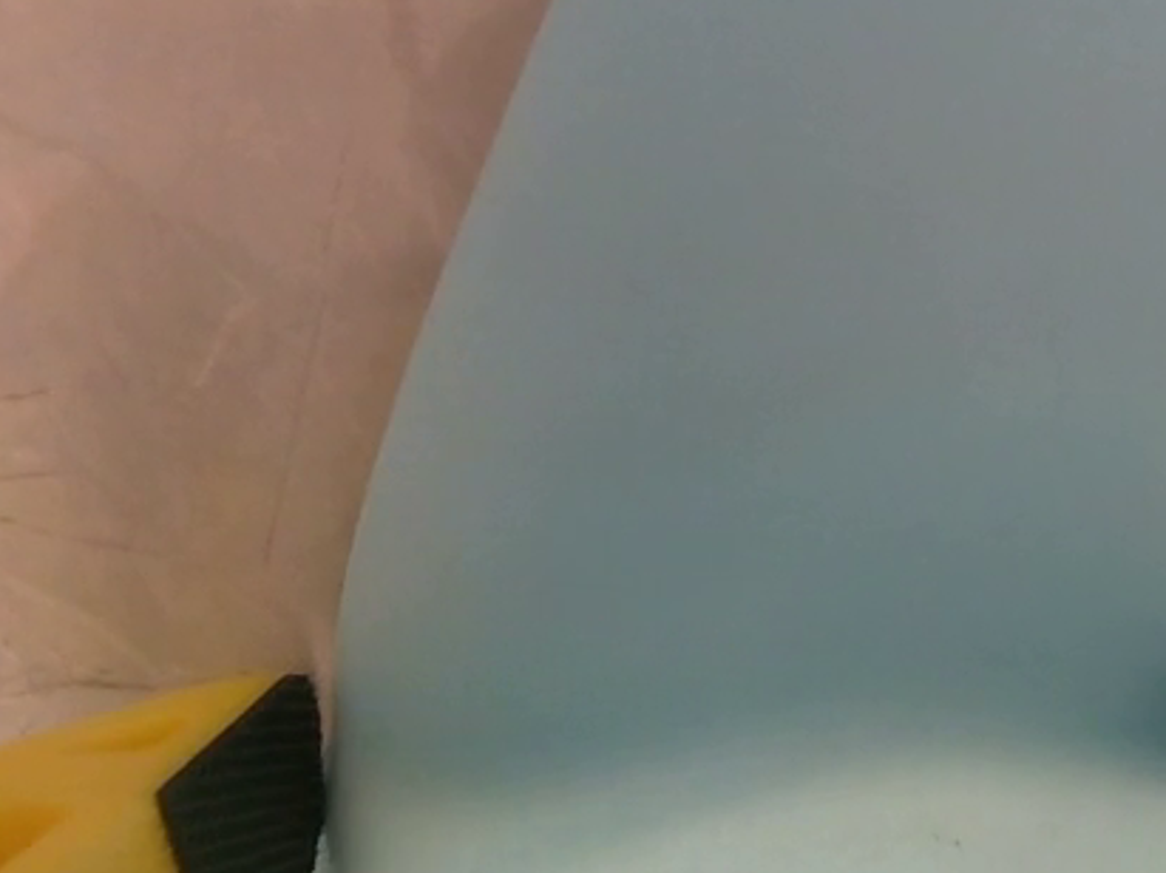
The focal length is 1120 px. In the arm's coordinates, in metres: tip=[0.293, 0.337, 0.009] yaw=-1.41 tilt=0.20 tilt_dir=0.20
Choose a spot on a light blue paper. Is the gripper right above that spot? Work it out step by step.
Light blue paper: pixel (1056, 262)
Where the gripper would land: (761, 727)
Error right in the picture ≈ 0.022 m
Error up in the picture ≈ 0.039 m
Picture right, in the arm's axes = (cos(yaw), sin(yaw)) = (cos(-1.41), sin(-1.41)) = (0.160, -0.987)
Picture up, in the arm's axes = (-sin(yaw), cos(yaw)) = (0.987, 0.160)
Move = error right * picture right + error up * picture up = 0.022 * (0.160, -0.987) + 0.039 * (0.987, 0.160) = (0.042, -0.015) m
New position = tip + move = (0.293, 0.337) + (0.042, -0.015) = (0.335, 0.322) m
Distance to move = sqrt(0.042^2 + (-0.015)^2) = 0.045 m
Lined up (within 0.02 m)? 0.045 >= 0.02, so no
